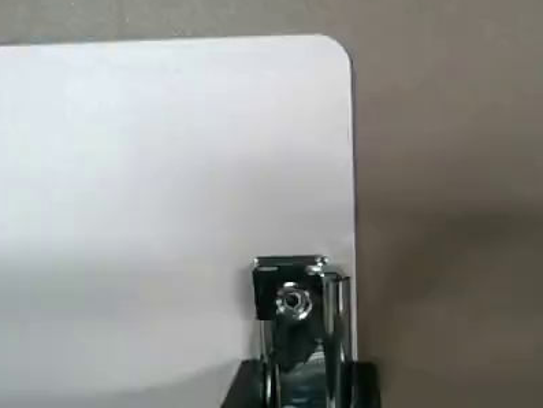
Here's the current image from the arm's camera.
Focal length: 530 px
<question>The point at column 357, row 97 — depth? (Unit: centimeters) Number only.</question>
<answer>14.7</answer>
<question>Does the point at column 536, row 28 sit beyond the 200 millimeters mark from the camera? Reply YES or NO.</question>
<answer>NO.</answer>
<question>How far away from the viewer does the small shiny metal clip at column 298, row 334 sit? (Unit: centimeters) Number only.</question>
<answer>14.4</answer>
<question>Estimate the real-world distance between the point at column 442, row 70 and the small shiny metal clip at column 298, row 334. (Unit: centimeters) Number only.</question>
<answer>8.3</answer>
